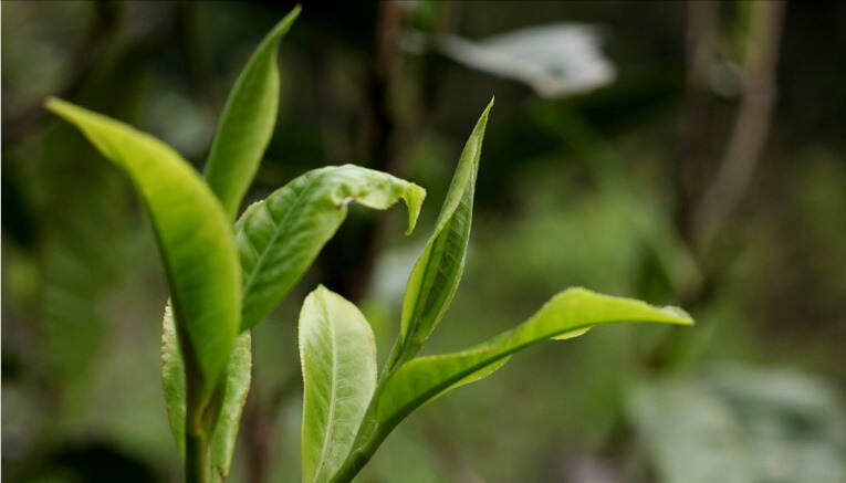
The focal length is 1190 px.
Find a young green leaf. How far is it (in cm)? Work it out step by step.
Location: (488, 361)
Edge pixels: (335, 474), (677, 308)
Size in the image = sqrt((677 - 335)**2 + (474 - 308)**2) = 380 px
True size ~ 5.2 cm
Distance = focal length * true size / size in the image = 1190 * 5.2 / 380 = 16.3 cm
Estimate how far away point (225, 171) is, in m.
0.166
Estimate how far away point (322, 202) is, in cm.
16.4
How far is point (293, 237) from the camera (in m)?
0.166
